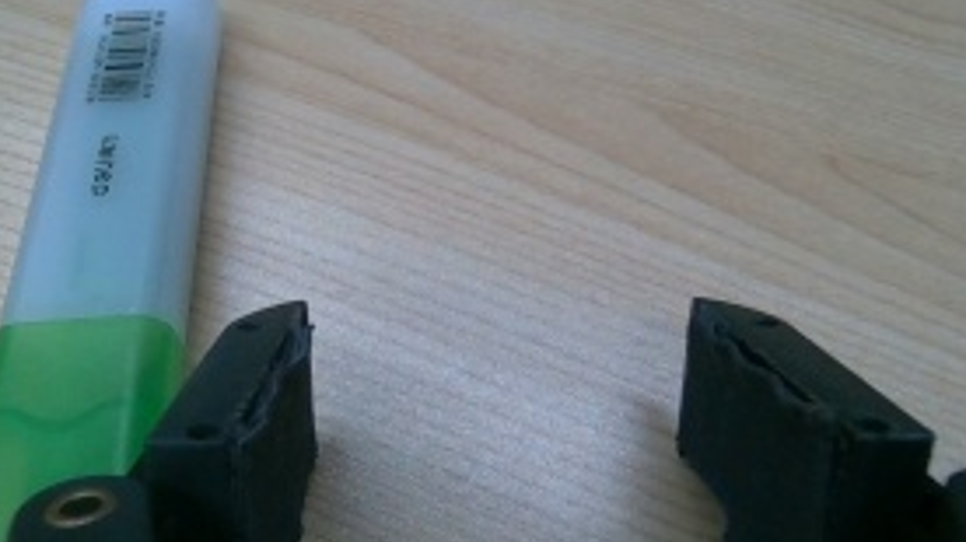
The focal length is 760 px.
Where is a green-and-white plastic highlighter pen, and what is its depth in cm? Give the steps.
Position in the image: (92, 337)
Opposite edges: (10, 277), (183, 320)
Apparent size = √((183 − 10)² + (320 − 277)²) = 178 px
Actual size ≈ 2.6 cm
Depth = focal length × actual size ÷ apparent size = 760 × 2.6 ÷ 178 = 11.1 cm
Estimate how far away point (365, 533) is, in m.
0.104
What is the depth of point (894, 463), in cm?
6.4
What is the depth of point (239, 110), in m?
0.145
